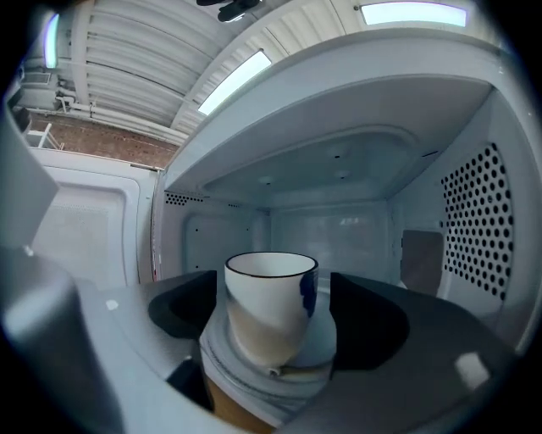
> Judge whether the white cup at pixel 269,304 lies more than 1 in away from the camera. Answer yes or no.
yes
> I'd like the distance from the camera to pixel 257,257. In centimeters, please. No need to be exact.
10
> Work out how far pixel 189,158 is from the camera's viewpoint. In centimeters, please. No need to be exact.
11
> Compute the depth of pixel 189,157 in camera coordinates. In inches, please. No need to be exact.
4
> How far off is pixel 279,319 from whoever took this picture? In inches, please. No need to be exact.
2
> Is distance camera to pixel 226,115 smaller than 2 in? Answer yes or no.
no
